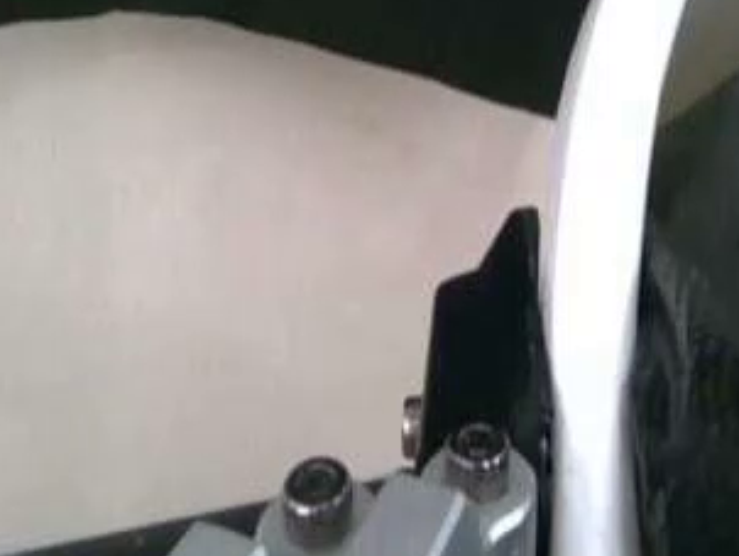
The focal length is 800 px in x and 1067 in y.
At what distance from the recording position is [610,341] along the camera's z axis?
9.5 cm

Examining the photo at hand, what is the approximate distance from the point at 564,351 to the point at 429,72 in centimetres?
25.9

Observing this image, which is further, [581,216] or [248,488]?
[248,488]

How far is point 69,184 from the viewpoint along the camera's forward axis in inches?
14.51

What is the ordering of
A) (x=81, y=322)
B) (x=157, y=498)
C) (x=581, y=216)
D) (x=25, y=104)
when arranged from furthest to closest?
(x=157, y=498) > (x=81, y=322) > (x=25, y=104) > (x=581, y=216)

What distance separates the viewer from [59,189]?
0.369 m

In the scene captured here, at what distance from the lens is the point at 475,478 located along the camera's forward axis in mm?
85

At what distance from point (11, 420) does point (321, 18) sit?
0.240 meters

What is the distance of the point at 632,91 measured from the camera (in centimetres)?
10.3

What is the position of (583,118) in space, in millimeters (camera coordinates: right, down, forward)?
(29, -16, 102)

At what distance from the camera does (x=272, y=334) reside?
470mm

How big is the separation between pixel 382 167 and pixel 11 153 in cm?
17.0

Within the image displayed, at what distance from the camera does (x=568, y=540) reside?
9.1 centimetres

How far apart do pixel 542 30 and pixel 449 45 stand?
0.041 metres

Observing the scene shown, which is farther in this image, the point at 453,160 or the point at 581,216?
the point at 453,160

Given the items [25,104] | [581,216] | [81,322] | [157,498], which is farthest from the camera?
[157,498]

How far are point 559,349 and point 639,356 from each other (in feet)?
0.033

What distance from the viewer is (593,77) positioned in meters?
0.103

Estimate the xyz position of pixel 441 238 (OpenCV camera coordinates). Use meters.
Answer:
(0.045, -0.017, 0.470)

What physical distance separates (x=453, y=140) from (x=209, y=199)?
0.423 feet

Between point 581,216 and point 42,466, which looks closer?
point 581,216

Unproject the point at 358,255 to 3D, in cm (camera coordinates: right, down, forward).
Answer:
(-0.4, -0.9, 45.5)

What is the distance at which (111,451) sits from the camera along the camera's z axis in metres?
0.482
